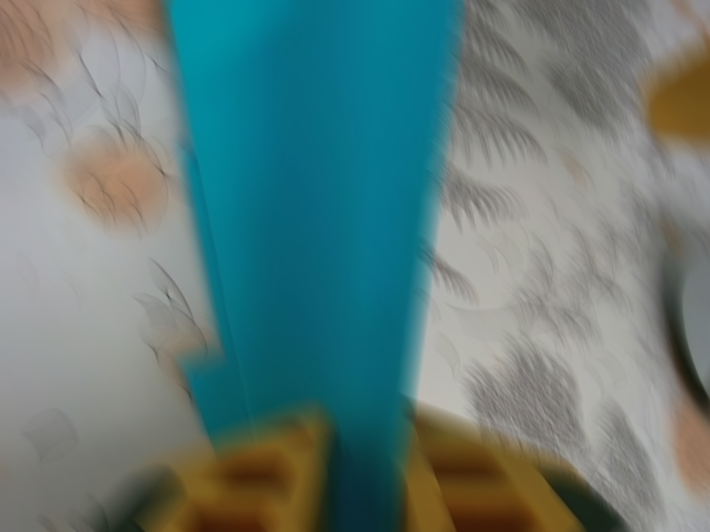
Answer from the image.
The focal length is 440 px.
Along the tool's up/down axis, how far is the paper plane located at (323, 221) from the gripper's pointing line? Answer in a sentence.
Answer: The TCP, moving up or down in the tool frame to center on the paper plane located at (323, 221), needs to go 4 cm up.
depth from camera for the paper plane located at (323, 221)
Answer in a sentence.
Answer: From the lens, the paper plane located at (323, 221) is about 9 cm away.
